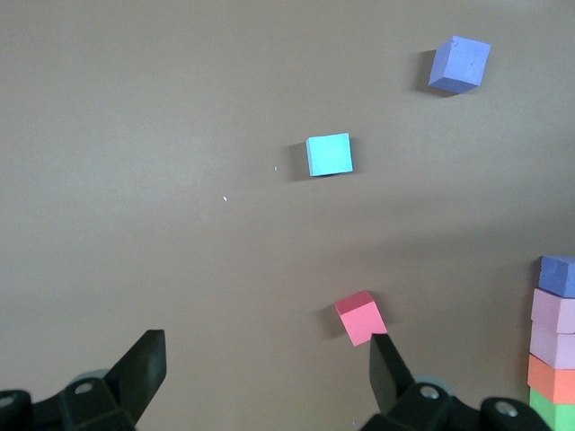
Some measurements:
> Let me know the depth of the purple block near column 559, row 275. Give it in cm. Round it.
58
> So how far away from us is point column 144, row 75 in this picture? Give it in cm. Round it.
57
> From where the camera sits, does the green block near column 552, row 409 lie nearer than the loose lighter purple cube near column 459, row 64? True or false?
false
> what is distance of the cyan cube near column 329, row 154 to the camera
Give it in cm. Round it.
54
